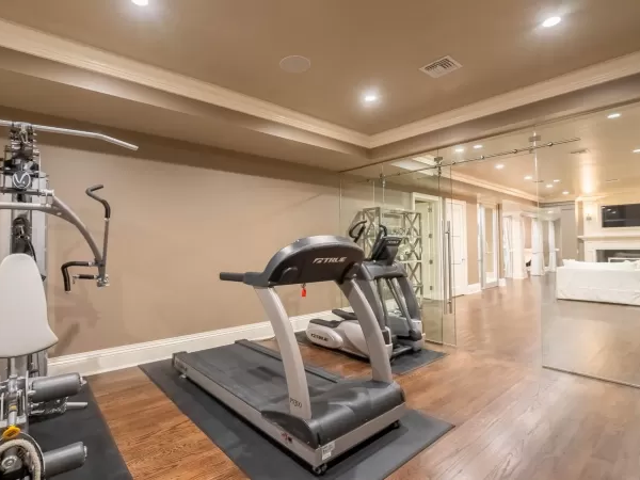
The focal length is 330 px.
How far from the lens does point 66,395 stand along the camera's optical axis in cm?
192

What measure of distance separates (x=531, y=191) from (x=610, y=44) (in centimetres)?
665

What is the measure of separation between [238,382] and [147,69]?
2.75 meters

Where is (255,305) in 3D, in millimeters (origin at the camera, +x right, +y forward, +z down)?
(-884, 4399, 883)

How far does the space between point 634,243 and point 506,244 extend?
6.78 meters

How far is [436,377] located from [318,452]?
1782mm

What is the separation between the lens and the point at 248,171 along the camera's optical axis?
14.4 ft

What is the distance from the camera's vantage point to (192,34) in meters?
2.41

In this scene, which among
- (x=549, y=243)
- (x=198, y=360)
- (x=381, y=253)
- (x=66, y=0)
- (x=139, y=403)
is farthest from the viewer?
(x=549, y=243)

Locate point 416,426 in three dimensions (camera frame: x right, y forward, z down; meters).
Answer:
(0.63, 2.23, 1.23)

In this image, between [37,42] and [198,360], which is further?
[198,360]

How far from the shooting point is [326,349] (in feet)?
13.0

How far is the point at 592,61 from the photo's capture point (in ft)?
9.85

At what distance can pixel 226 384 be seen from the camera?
2.52 m

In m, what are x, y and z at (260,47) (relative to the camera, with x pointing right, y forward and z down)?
(-0.48, 2.61, -1.53)

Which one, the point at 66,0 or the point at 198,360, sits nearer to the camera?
the point at 66,0

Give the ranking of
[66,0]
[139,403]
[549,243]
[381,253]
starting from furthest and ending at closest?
1. [549,243]
2. [381,253]
3. [139,403]
4. [66,0]

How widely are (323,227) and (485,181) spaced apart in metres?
4.56

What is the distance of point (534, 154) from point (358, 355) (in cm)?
341

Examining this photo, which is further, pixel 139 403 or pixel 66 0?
pixel 139 403

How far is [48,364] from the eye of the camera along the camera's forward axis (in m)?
2.83

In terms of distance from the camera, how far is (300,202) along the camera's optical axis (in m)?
5.03

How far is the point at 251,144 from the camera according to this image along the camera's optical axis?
400 centimetres
